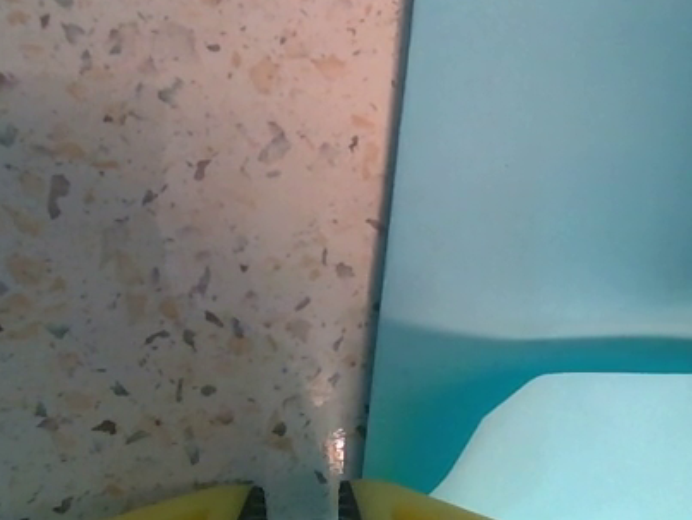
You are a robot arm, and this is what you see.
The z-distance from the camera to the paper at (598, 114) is 0.107 meters.
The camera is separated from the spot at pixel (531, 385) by 0.112 meters.
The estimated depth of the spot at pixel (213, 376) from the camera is 0.086 meters.
